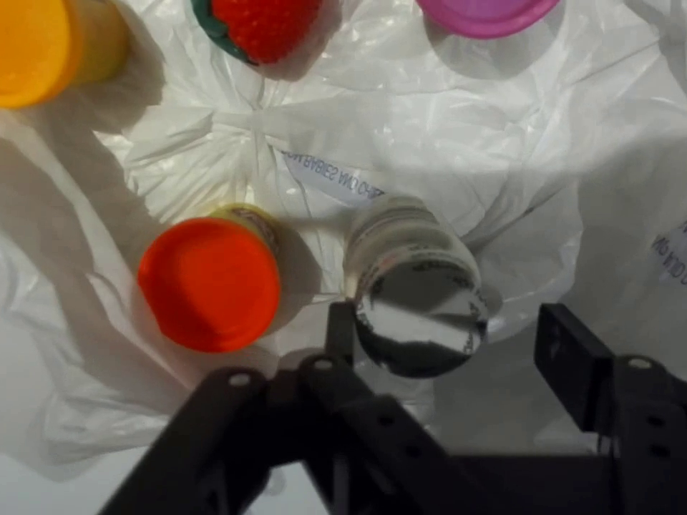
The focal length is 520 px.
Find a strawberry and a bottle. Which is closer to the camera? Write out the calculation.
Strawberry: pixel (268, 26), depth: about 17.2 cm
Bottle: pixel (417, 293), depth: about 15.0 cm
Comparison: 15.0 < 17.2
Closer: bottle
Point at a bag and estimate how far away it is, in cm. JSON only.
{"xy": [665, 179], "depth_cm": 19.7}
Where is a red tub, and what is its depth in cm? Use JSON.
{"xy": [210, 286], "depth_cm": 18.9}
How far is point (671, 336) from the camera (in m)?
0.17
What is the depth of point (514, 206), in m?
0.22
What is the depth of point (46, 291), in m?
0.16
